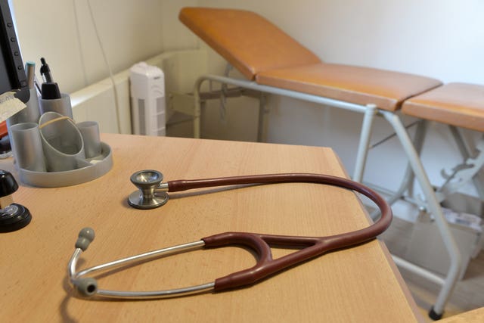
How long is the grey cylindrical pen pot at (x=61, y=142) from one end to the other? A rough figure will do. Write numbers in words. eighty-seven millimetres
In the real world, how wide is the grey cylindrical pen pot at (x=61, y=142)? A rough figure will do. Write numbers in words. fifty-six millimetres
Give me the direct distance from the stethoscope at (x=249, y=240) to the maroon rubber tubing at (x=284, y=240). A rough figure will do. Write numbers in words. forty-one millimetres
Quick one: depth of the maroon rubber tubing at (x=284, y=240)? A rough figure will do. Write numbers in words. five hundred ninety-two millimetres
